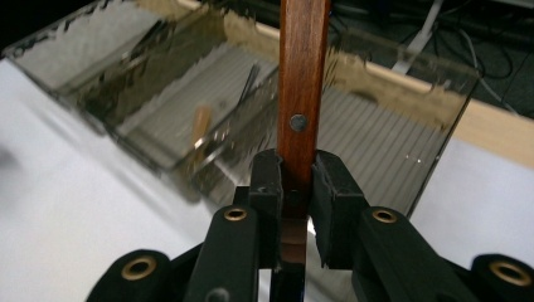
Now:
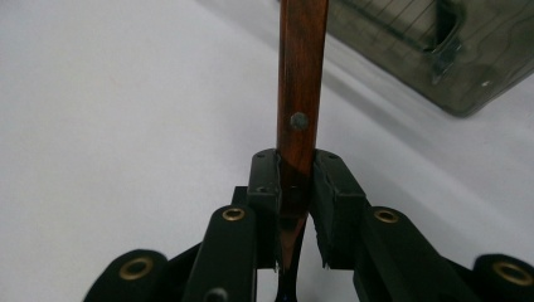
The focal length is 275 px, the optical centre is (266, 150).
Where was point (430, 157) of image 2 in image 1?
out of view
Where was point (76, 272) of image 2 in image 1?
out of view
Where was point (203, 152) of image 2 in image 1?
out of view
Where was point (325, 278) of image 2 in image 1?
out of view
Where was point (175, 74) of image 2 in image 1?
hidden
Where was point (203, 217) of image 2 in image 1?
out of view
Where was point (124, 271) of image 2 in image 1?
on the gripper
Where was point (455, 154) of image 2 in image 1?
out of view
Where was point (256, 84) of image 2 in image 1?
hidden
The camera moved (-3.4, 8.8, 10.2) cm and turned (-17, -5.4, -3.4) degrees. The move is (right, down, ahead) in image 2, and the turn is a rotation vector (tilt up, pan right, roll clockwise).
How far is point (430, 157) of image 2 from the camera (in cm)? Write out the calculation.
In image 1: out of view, so can't triangulate
Estimated depth ≈ 14.9 cm
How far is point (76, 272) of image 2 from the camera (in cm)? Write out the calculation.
In image 1: out of view, so can't triangulate
Estimated depth ≈ 15.4 cm
